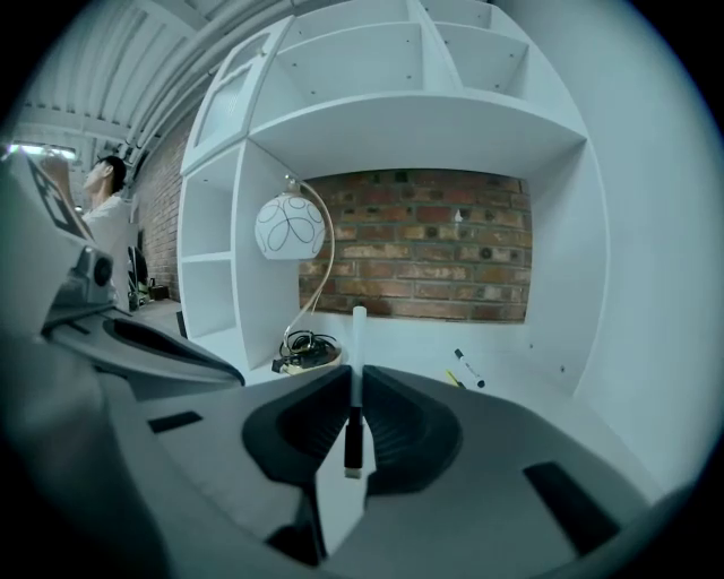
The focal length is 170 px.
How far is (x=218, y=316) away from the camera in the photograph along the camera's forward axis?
0.477 meters

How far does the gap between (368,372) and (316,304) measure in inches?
20.53

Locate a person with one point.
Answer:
(108,188)

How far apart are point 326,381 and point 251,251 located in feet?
1.128

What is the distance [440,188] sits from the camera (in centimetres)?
45.5

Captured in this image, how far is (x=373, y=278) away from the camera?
538 millimetres

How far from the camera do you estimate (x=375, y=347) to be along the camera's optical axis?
457 millimetres

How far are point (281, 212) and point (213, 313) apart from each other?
0.466 m

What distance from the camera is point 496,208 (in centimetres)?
42.0

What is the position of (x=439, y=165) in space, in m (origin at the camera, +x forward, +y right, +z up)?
(0.381, 0.214, 0.313)

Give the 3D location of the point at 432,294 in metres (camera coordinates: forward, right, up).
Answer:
(0.500, 0.224, -0.038)

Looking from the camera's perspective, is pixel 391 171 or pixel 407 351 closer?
pixel 407 351

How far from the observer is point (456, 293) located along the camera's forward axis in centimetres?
48.2

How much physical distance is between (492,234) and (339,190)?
0.507 metres

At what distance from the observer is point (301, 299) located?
1.994ft

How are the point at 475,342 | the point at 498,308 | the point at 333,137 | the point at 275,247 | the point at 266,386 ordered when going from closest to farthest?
the point at 266,386
the point at 275,247
the point at 333,137
the point at 475,342
the point at 498,308

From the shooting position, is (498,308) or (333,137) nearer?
(333,137)

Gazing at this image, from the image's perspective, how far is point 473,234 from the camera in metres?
0.449
